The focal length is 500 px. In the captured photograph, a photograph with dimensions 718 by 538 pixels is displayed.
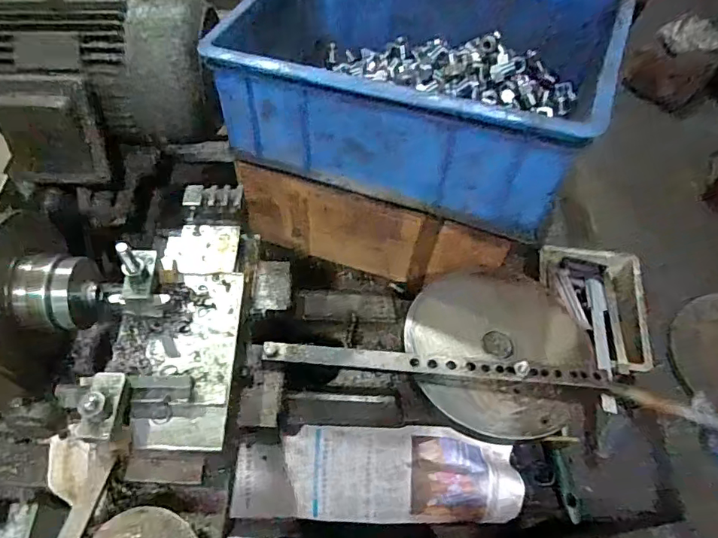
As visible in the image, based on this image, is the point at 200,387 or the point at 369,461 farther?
the point at 369,461

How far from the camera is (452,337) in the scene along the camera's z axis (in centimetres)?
54.6

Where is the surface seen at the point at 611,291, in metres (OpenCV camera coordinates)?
(0.342, 0.033, 0.729)

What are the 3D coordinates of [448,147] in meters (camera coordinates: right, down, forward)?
(0.086, -0.119, 0.516)

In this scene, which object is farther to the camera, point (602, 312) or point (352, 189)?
point (602, 312)

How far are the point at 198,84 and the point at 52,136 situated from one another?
0.188m

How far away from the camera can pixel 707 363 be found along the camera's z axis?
148.4 cm

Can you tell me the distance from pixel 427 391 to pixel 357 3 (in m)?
0.530

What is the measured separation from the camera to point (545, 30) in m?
0.674

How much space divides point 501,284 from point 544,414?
148 mm

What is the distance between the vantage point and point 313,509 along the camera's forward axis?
1.828 feet

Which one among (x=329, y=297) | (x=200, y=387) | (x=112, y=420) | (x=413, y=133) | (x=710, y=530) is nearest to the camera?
(x=112, y=420)

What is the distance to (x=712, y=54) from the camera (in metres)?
2.049

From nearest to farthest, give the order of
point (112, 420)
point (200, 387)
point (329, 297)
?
point (112, 420) < point (200, 387) < point (329, 297)

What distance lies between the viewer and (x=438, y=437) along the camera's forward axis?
569 mm

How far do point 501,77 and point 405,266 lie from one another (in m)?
0.254

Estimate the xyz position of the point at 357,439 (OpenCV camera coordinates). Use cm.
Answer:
(-0.3, 19.2, 55.8)

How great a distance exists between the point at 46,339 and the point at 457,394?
0.419 meters

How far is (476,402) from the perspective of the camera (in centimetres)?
49.7

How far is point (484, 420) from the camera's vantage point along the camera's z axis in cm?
48.8

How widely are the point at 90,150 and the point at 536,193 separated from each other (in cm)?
52.1

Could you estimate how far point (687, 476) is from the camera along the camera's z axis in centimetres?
119.4

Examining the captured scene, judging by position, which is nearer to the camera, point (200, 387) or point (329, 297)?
point (200, 387)
